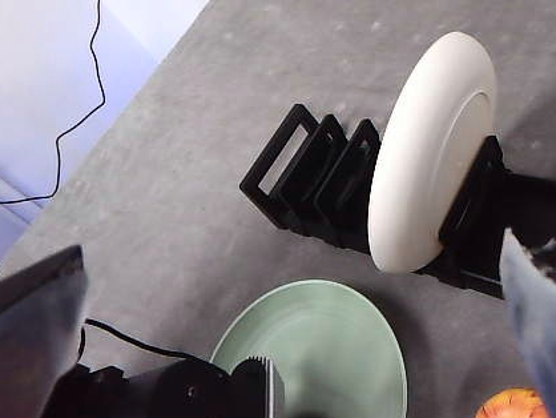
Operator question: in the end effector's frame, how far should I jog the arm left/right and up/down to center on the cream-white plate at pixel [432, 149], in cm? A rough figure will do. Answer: right: 9, down: 7
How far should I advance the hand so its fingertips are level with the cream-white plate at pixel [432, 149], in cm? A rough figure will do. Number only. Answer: 26
